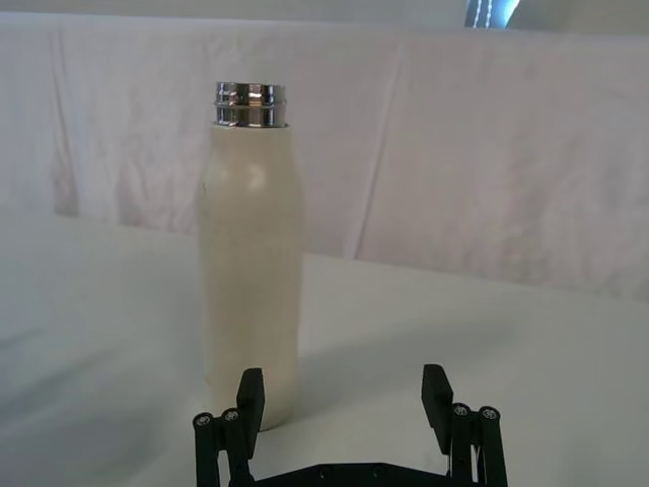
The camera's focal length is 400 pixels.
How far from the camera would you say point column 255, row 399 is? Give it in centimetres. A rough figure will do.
16 centimetres
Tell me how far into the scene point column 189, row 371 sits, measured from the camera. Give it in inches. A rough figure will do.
13 inches
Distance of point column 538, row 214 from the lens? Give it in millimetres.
551 millimetres
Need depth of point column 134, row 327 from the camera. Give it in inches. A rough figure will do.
15 inches
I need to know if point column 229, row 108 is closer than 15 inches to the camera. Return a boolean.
True
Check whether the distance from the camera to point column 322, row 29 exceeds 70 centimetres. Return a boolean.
False
